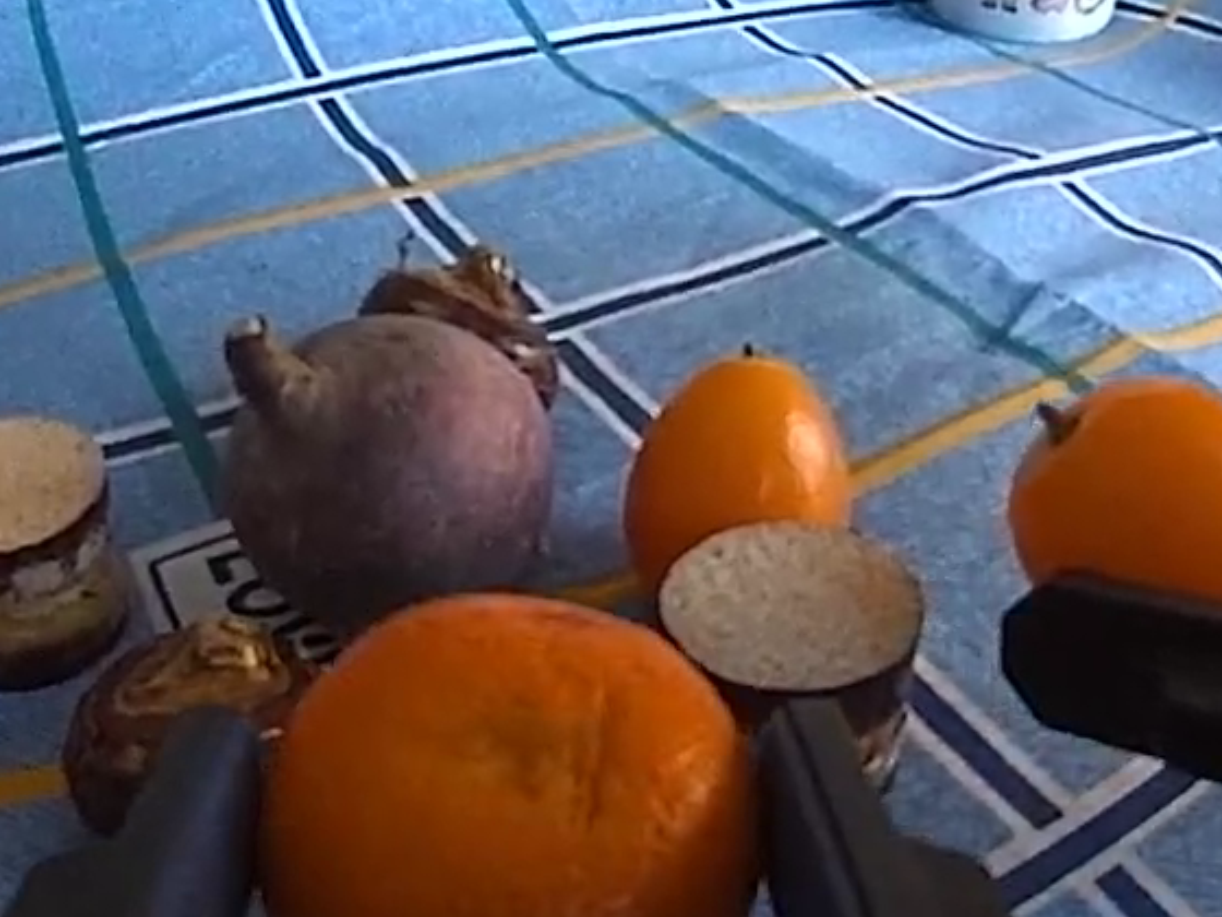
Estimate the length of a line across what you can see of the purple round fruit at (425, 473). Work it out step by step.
Real size ~ 4.7 cm
Opposite edges: (228, 473), (553, 473)
Size in pixels = 553 - 228 = 325 px
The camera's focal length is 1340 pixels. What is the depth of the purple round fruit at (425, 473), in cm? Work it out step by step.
Distance from the camera = focal length * real size / size in pixels = 1340 * 4.7 / 325 = 19.4 cm
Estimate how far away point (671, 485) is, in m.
0.192
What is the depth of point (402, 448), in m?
0.181
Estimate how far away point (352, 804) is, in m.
0.104
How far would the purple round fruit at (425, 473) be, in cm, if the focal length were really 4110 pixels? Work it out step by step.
Distance from the camera = focal length * real size / size in pixels = 4110 * 4.7 / 325 = 59.4 cm
